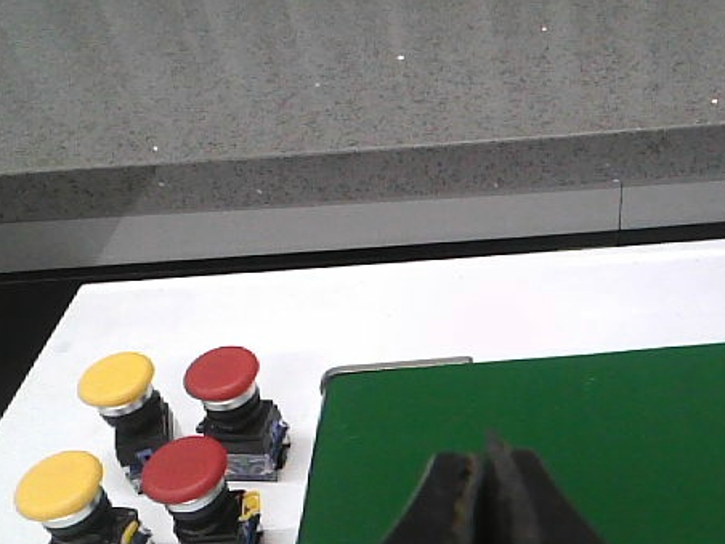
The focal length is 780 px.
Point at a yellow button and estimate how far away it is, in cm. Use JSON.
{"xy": [58, 487], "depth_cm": 35.6}
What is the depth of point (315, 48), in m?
0.682
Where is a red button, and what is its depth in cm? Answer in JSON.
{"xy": [223, 373], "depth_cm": 40.7}
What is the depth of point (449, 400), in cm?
38.8
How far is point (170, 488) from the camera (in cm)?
35.1
